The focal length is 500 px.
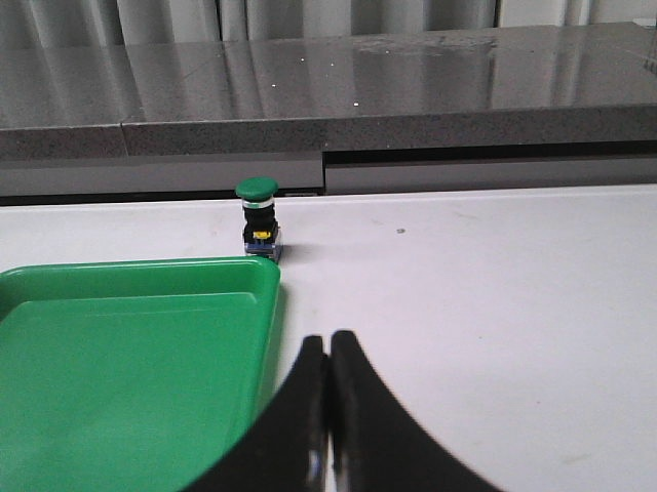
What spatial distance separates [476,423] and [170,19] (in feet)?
3.78

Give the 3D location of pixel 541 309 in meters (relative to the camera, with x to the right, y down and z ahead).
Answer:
(0.171, 0.059, 0.402)

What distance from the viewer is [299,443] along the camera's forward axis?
0.235 feet

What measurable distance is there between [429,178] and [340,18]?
2.292 ft

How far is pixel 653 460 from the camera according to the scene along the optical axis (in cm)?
28.1

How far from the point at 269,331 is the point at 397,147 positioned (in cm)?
29.0

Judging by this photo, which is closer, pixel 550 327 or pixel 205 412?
pixel 205 412

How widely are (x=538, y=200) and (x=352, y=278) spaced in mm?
252

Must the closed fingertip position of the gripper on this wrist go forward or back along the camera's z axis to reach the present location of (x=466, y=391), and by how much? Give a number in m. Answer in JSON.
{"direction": "forward", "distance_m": 0.216}

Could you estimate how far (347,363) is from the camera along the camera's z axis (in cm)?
9.6

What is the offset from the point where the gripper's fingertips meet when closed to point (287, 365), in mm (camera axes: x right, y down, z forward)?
(-29, 62, 244)

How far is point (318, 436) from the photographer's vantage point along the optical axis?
0.07 m

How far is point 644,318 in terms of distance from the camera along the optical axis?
15.19 inches

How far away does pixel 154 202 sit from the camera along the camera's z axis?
628 mm

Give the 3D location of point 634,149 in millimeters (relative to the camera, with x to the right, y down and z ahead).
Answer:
(352, -97, 580)

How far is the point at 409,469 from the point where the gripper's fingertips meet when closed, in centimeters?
5.3

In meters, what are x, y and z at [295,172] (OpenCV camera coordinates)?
(-0.036, -0.074, 0.608)

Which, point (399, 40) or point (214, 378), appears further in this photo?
point (399, 40)

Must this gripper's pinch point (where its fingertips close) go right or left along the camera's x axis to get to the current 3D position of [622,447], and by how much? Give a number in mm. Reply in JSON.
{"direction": "right", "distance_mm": 167}

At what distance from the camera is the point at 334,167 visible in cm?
60.3

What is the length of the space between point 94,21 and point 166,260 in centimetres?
96.2

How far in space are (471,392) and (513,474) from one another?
6.0 centimetres

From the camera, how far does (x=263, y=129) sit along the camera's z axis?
56.6 centimetres

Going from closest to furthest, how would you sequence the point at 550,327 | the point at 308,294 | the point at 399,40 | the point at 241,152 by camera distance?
the point at 550,327, the point at 308,294, the point at 241,152, the point at 399,40

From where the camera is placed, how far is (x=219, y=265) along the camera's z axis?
1.431 feet

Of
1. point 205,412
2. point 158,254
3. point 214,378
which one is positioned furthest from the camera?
point 158,254

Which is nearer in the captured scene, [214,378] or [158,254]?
[214,378]
